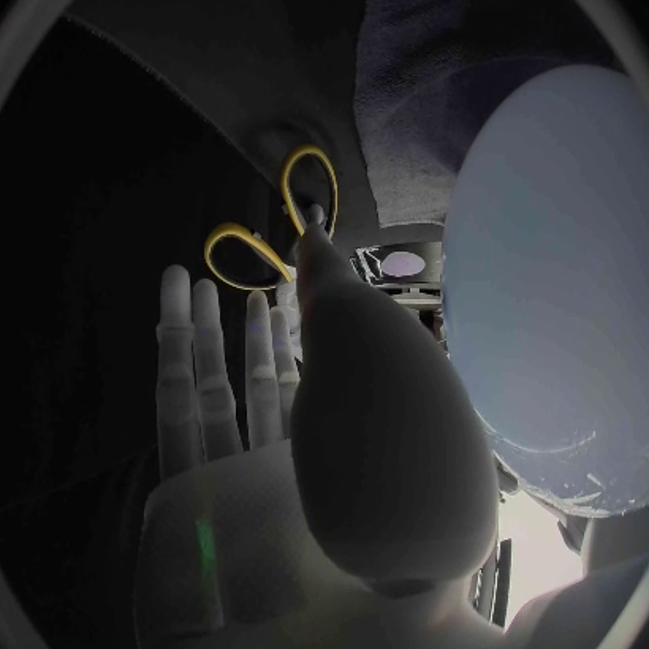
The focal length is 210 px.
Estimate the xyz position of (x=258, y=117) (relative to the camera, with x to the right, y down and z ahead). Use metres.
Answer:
(-0.053, -0.137, 0.140)

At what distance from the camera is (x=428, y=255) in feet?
1.266

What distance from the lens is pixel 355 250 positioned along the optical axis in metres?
0.418

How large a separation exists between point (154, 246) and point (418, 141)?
41.1cm

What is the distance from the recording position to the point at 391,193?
23.1cm

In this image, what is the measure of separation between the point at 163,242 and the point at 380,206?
359 mm

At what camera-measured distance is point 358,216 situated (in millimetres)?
293

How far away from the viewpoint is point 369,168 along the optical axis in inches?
7.65

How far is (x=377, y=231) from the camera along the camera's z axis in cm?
33.3

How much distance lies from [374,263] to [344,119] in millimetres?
318

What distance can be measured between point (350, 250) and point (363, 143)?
0.848 ft

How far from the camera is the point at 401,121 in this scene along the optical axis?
134mm

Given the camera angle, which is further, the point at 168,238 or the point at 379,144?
the point at 168,238

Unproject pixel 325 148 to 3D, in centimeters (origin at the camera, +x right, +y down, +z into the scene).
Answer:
(0.1, -13.3, 17.6)

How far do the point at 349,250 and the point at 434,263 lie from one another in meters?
0.181

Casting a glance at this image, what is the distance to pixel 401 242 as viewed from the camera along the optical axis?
1.198 feet

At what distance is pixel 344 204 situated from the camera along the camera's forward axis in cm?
26.8

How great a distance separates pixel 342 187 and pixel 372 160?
0.184 ft

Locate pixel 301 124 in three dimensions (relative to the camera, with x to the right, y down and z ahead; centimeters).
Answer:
(-1.8, -13.5, 15.0)
